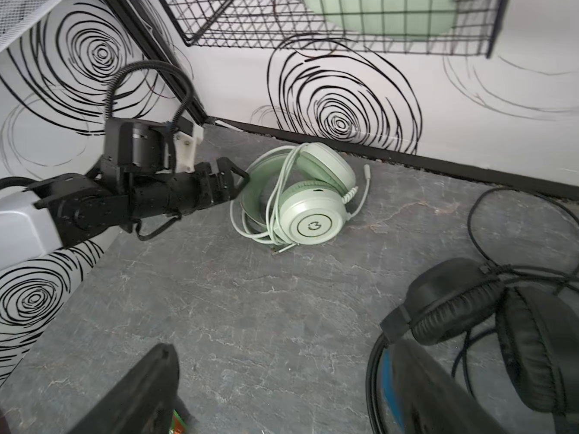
If this photo were mirrored by mistake, on which side of the black headphones at column 459, row 293 would the mint-green headphones at column 303, row 217 appear, left or right?
Answer: right
In a Ken Burns effect going from the black headphones at column 459, row 293 to the mint-green headphones at column 303, row 217, does the view drift right or left?
Answer: left
